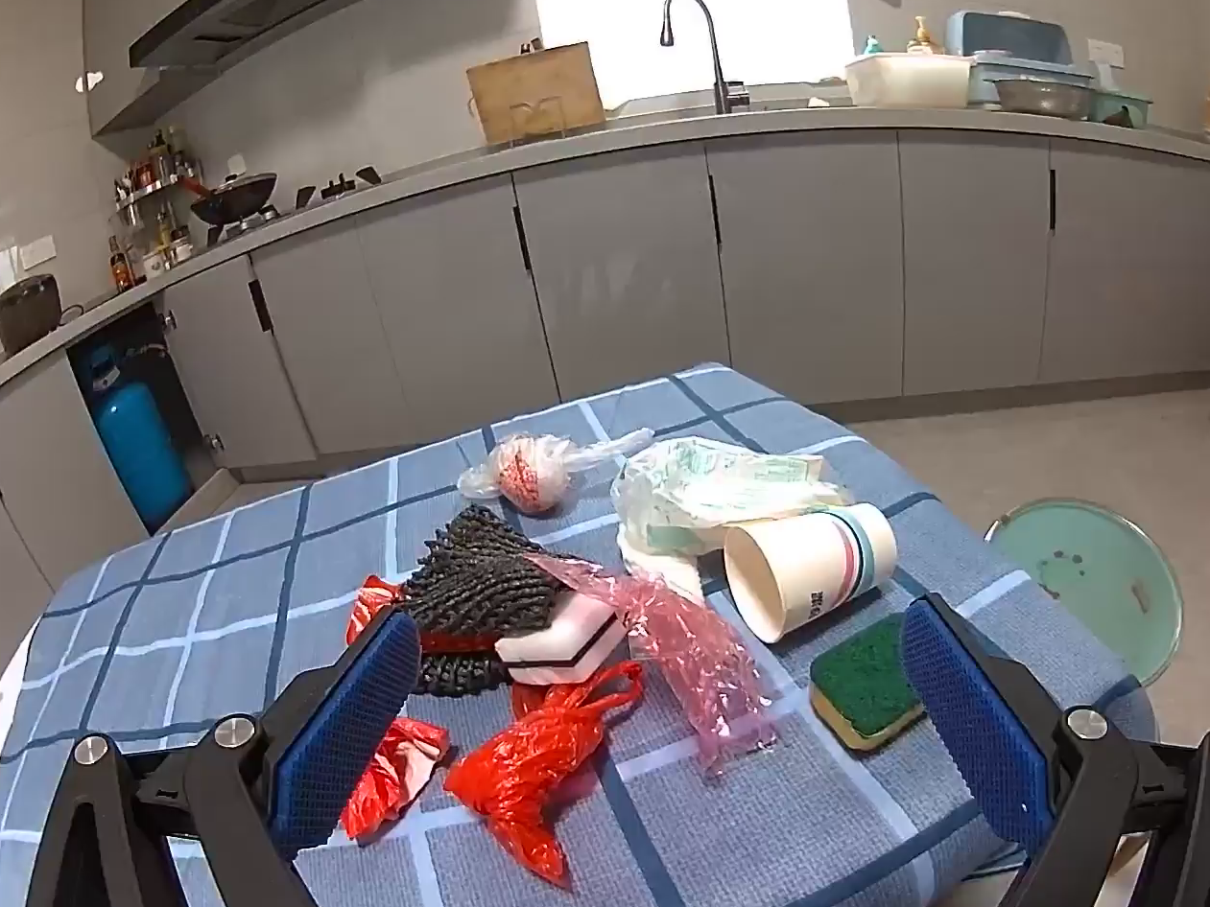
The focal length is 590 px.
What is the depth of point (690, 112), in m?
1.50
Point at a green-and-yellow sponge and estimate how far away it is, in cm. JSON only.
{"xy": [862, 691], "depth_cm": 24.8}
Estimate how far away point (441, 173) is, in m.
1.17
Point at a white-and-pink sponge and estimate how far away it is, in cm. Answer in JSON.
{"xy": [560, 642], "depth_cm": 27.8}
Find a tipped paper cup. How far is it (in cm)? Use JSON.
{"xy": [806, 567], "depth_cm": 29.8}
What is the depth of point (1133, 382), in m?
1.29
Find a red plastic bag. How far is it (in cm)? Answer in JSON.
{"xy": [528, 768], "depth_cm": 22.0}
